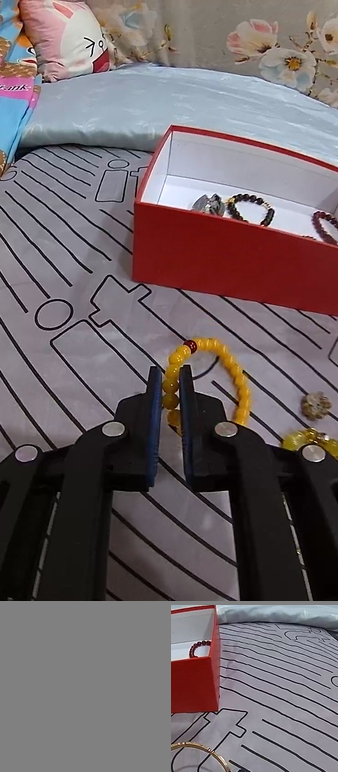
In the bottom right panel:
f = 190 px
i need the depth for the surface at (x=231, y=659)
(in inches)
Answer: About 11.0 in
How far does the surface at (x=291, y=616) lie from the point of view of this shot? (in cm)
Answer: About 39.2 cm
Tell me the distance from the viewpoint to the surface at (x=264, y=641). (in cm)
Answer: About 32.8 cm
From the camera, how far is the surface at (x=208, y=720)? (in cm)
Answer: About 19.3 cm
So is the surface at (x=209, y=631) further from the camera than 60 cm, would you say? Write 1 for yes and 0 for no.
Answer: 0
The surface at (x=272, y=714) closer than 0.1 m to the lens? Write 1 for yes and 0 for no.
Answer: 0
